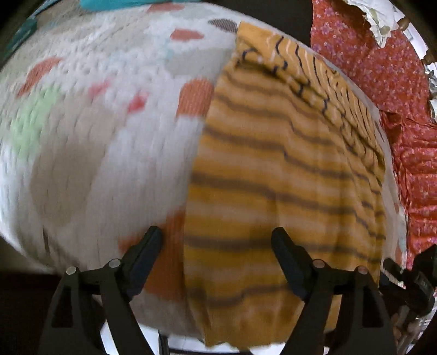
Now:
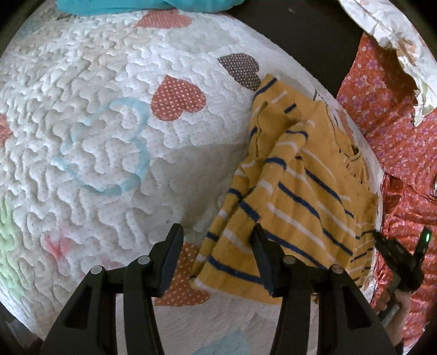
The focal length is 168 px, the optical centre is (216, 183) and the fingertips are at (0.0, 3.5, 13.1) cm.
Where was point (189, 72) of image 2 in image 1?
[190, 26]
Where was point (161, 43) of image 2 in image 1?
[168, 16]
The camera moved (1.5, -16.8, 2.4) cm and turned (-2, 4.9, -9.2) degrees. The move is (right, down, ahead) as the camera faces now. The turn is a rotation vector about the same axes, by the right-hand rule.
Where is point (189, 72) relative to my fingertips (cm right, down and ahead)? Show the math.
In image 1: (190, 26)
Lens distortion: too large to triangulate
Depth ≈ 16.9 cm
Right of the camera ≈ -3.3 cm
Down from the camera ≈ -13.4 cm
Offset = (right, down, depth) - fingertips = (-3.3, -13.4, 16.9) - (0.0, 3.5, 13.1) = (-3.3, -16.9, 3.8) cm
Is that point where the fingertips would close? no
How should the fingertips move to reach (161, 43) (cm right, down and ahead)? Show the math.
In image 1: (168, 16)
Lens distortion: too large to triangulate
Depth ≈ 15.9 cm
Right of the camera ≈ -7.4 cm
Down from the camera ≈ -18.9 cm
Offset = (right, down, depth) - fingertips = (-7.4, -18.9, 15.9) - (0.0, 3.5, 13.1) = (-7.4, -22.4, 2.8) cm
Is that point where the fingertips would close? no
